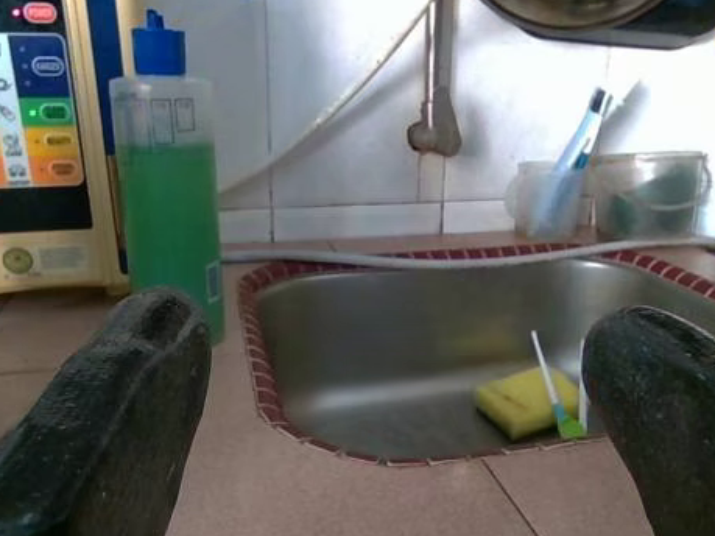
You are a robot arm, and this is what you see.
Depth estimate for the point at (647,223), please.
Around 64.7 cm.
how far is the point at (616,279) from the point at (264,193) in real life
It's about 37.4 cm.
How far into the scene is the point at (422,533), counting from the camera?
That's 25.5 cm.
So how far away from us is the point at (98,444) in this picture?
Approximately 6.3 cm.
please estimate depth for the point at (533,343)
About 66.8 cm.
